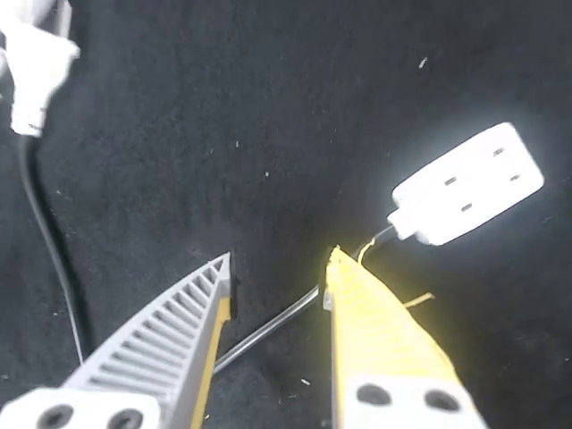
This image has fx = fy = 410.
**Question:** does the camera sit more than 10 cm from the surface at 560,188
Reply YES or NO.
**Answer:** YES

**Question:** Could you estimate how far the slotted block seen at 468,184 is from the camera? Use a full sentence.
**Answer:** The slotted block seen at 468,184 sits 15.7 cm from the camera.

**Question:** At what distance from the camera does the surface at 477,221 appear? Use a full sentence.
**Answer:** The surface at 477,221 lies at roughly 15.8 cm from the camera.

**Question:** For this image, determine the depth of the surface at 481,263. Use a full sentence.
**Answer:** In camera coordinates, the surface at 481,263 has a depth of 17.4 cm.

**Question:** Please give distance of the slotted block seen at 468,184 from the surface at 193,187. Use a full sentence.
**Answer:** A string stretched from the slotted block seen at 468,184 to the surface at 193,187 would measure 11.0 cm.

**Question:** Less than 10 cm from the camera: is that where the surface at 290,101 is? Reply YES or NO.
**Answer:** NO

